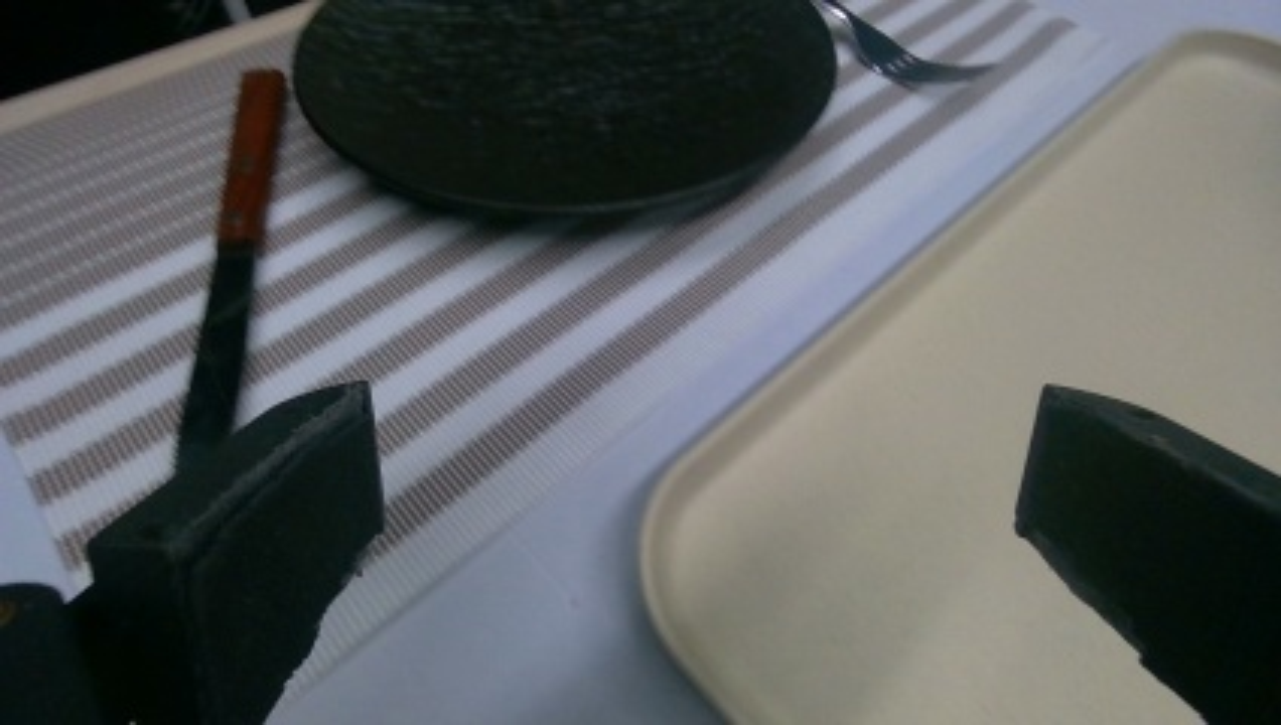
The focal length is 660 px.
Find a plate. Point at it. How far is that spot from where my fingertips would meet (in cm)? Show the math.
Where the fingertips would meet: pixel (696, 406), depth: about 11.4 cm
Plate: pixel (560, 92), depth: about 26.0 cm
Forward = object depth - fingertip depth = 26.0 - 11.4 = 14.6 cm
Right of the fingertips: about -4.1 cm
Down from the fingertips: about -11.5 cm
Distance = sqrt(forward^2 + right^2 + down^2) = sqrt(14.6^2 + (-4.1)^2 + (-11.5)^2) = 19.0 cm
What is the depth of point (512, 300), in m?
0.208
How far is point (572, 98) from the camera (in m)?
0.257
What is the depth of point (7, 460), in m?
0.171
